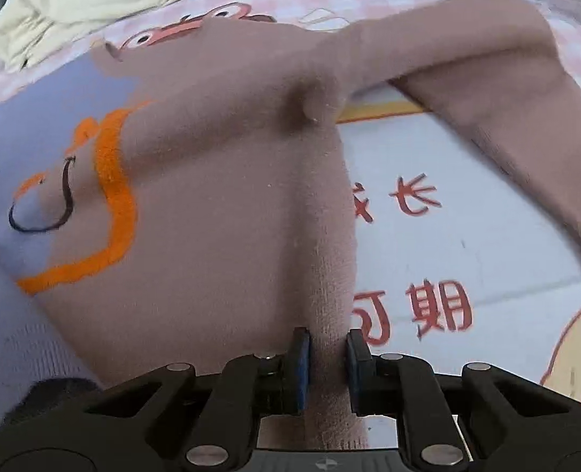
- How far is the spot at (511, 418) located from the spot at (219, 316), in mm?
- Approximately 139 mm.
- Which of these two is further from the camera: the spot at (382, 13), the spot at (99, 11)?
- The spot at (99, 11).
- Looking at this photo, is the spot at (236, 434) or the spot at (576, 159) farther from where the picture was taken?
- The spot at (576, 159).
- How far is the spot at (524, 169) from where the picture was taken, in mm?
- Approximately 195 mm.
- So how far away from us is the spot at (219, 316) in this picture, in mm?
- Approximately 178 mm.
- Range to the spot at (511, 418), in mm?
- Approximately 59 mm.
